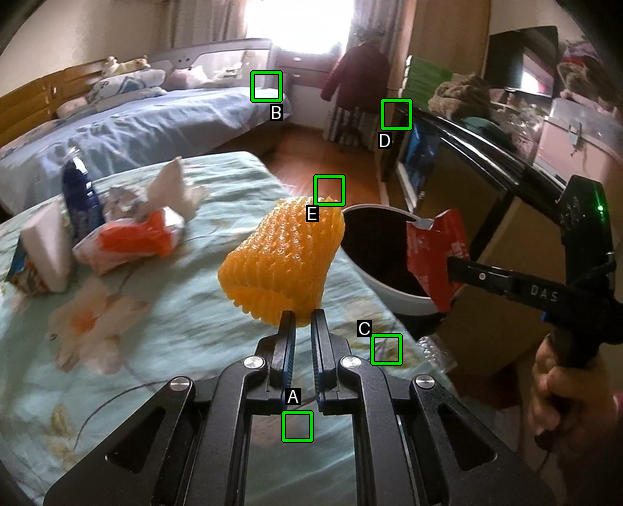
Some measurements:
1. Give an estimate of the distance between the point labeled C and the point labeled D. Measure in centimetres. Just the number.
160.3
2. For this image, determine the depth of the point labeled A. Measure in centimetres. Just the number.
12.3
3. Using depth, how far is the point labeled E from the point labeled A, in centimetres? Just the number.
143.4
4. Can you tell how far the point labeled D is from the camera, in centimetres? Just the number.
128.8
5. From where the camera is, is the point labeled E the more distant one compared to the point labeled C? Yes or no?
Yes.
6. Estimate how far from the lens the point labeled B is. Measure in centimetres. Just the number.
157.9
